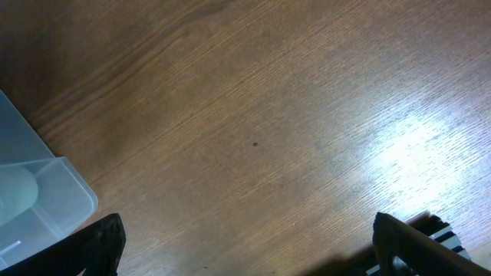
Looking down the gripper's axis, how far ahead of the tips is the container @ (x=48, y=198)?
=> 16.4 cm.
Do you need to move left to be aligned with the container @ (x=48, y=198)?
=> Yes.
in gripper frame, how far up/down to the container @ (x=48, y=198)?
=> Down: 11.8 cm.
